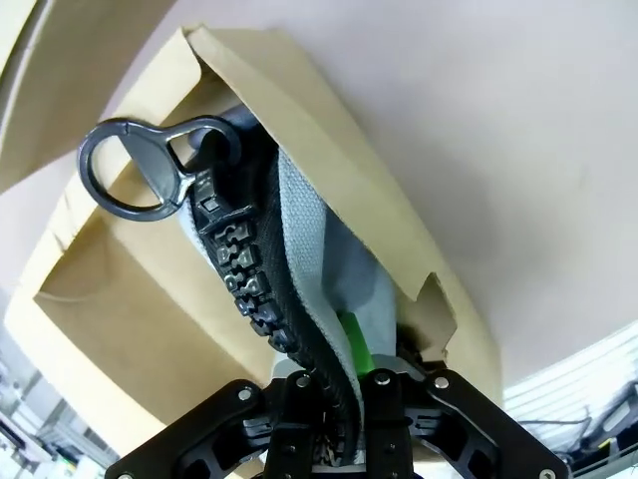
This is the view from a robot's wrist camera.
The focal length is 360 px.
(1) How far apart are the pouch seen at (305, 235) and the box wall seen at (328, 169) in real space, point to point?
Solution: 0.020 metres
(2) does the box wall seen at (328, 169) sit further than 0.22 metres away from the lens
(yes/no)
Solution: no
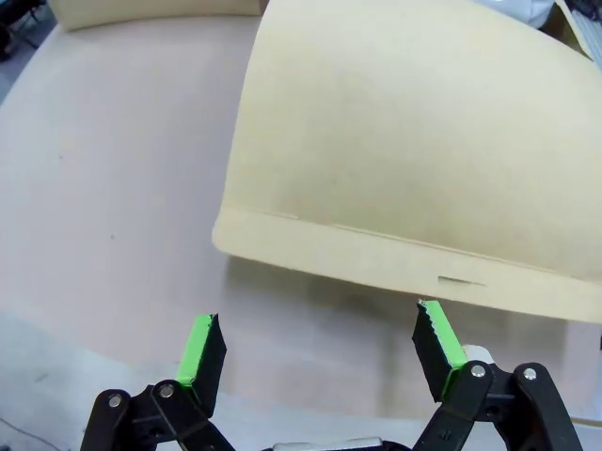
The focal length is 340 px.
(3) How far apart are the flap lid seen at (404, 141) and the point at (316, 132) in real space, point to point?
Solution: 0.042 metres
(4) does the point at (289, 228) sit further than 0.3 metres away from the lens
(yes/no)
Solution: no
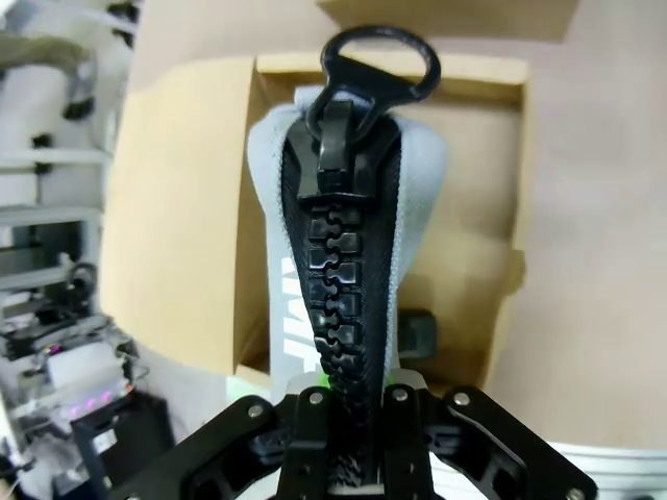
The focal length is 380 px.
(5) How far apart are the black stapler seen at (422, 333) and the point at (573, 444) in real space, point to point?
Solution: 0.188 metres
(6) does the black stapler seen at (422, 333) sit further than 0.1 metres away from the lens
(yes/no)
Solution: yes
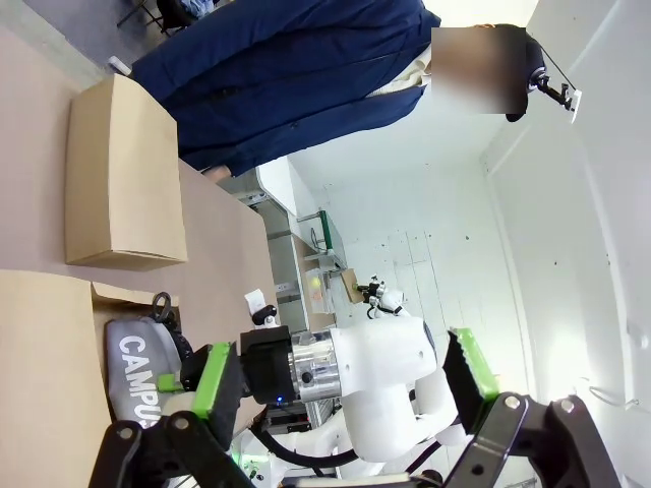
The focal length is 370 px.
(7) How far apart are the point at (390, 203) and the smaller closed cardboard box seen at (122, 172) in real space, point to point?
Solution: 3.416 metres
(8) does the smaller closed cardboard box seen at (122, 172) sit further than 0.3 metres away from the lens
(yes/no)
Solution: yes
